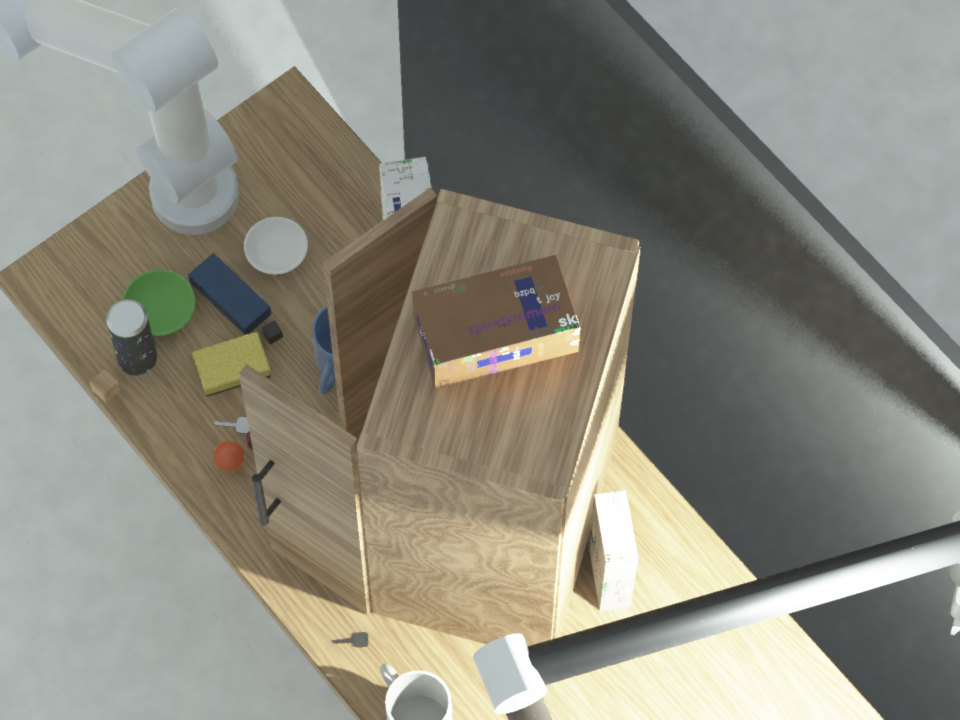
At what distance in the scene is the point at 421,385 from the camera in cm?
320.8

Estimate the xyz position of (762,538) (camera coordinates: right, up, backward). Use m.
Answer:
(0.415, -0.262, -4.257)

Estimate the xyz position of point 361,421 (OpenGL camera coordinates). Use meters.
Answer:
(-0.152, -0.079, -3.711)

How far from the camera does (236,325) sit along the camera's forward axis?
12.673ft

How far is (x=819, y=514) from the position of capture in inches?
156.88

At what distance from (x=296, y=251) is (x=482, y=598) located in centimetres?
63.0

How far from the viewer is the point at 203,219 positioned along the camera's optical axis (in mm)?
3894

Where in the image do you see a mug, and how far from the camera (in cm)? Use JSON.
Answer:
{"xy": [415, 696], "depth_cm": 366.1}

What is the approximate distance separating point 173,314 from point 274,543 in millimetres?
368

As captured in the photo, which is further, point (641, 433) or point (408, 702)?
point (641, 433)

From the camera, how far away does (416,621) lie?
368.9 cm

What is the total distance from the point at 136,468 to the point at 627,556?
4.426 feet

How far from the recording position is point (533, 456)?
317.4 centimetres

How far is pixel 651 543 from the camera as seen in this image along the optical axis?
3749mm

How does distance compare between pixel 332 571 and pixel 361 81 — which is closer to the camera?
pixel 332 571

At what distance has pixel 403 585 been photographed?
3.572 m

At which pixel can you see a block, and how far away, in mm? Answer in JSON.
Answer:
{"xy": [105, 385], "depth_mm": 3806}

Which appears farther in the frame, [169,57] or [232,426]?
[232,426]

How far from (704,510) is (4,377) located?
1184 mm
